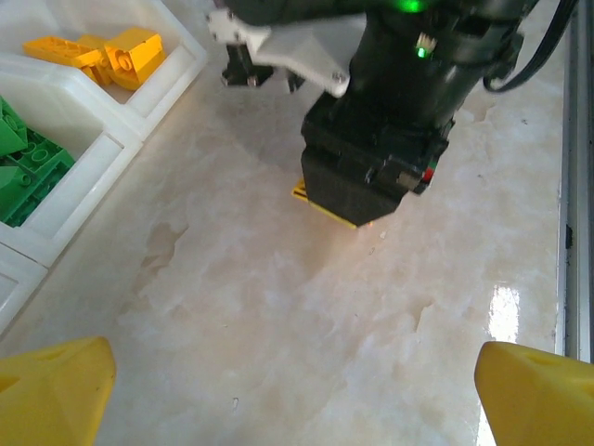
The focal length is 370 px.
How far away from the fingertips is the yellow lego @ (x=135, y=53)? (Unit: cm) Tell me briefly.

About 32.5 centimeters straight-line.

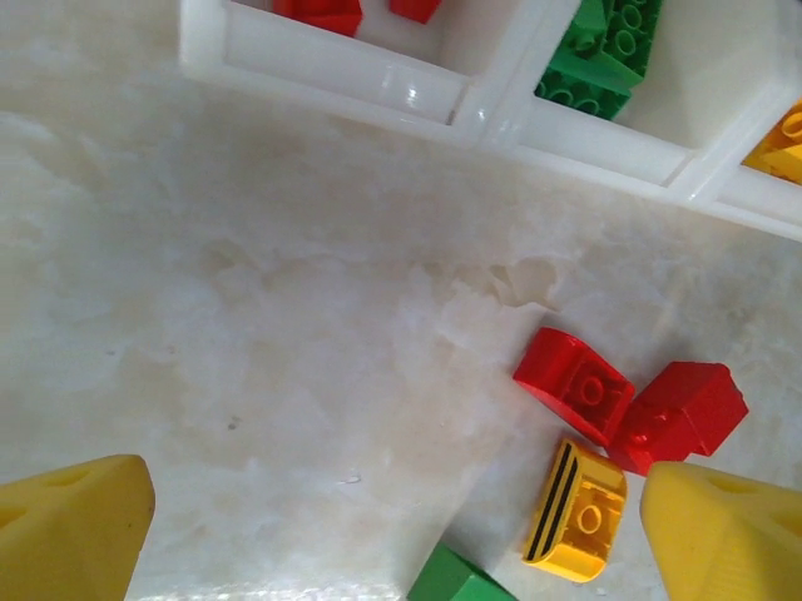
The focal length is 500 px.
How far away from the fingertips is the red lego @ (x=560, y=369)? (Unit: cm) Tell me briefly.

About 16.0 centimeters straight-line.

